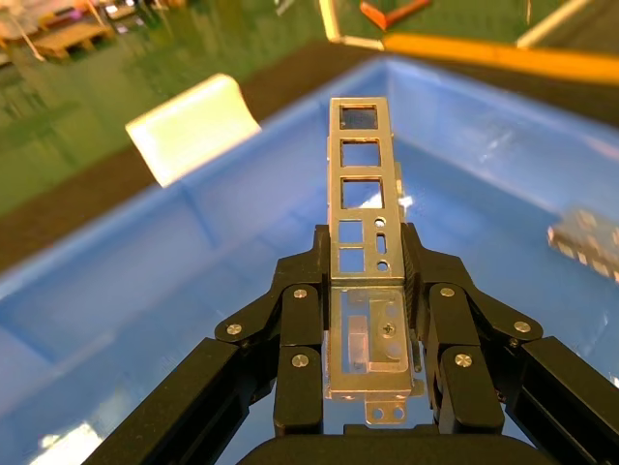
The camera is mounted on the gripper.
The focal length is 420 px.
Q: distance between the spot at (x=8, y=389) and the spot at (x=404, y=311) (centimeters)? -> 25.8 centimeters
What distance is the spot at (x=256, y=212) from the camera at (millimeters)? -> 318 millimeters
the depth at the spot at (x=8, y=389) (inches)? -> 10.5 inches
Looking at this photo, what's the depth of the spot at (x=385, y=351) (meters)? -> 0.132 meters
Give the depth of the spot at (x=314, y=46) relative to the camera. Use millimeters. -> 680 millimeters
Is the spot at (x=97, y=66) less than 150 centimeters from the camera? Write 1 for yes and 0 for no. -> 0
